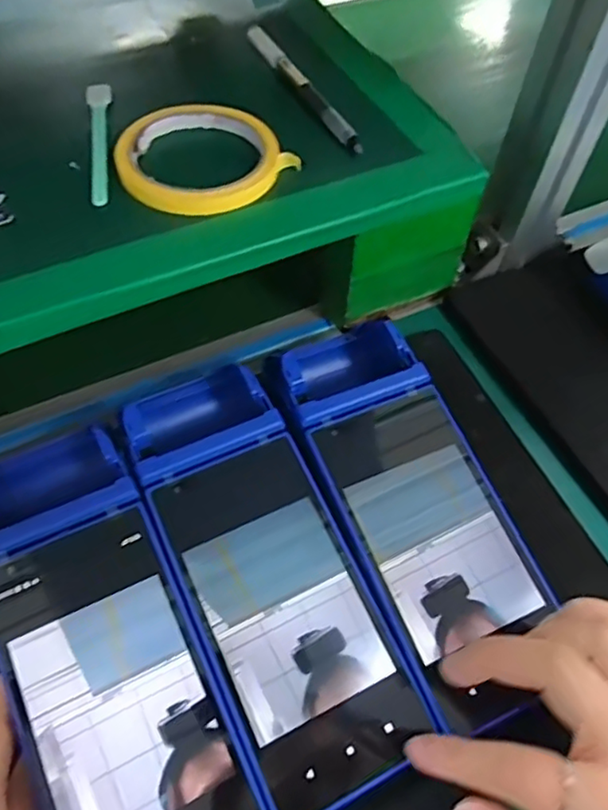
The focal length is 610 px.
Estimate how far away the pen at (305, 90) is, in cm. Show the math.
Opposite edges: (249, 29), (362, 154)
Actual span across the view: about 11.0 cm
Span in pixels = sqrt((362 - 249)^2 + (154 - 29)^2) = 169 px
Depth = focal length * actual span / span in pixels = 610 * 11.0 / 169 = 39.7 cm
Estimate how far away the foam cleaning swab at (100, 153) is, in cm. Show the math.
Opposite edges: (98, 84), (98, 207)
Actual span across the view: about 7.4 cm
Span in pixels = 207 - 84 = 123 px
Depth = focal length * actual span / span in pixels = 610 * 7.4 / 123 = 36.7 cm
